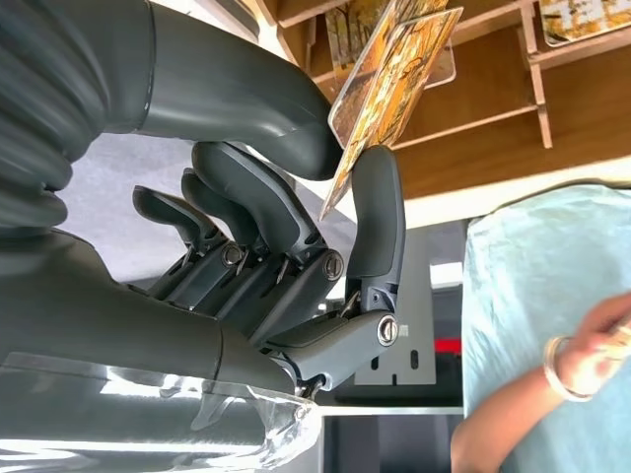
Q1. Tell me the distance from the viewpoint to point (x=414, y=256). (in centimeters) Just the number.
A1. 117.4

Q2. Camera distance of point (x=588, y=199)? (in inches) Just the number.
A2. 20.1

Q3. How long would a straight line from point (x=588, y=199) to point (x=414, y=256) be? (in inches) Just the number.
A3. 26.6

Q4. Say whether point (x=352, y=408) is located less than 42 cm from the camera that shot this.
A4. no

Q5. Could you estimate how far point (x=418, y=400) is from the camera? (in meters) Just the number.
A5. 0.970

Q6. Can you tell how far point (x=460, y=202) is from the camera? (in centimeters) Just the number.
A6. 56.6

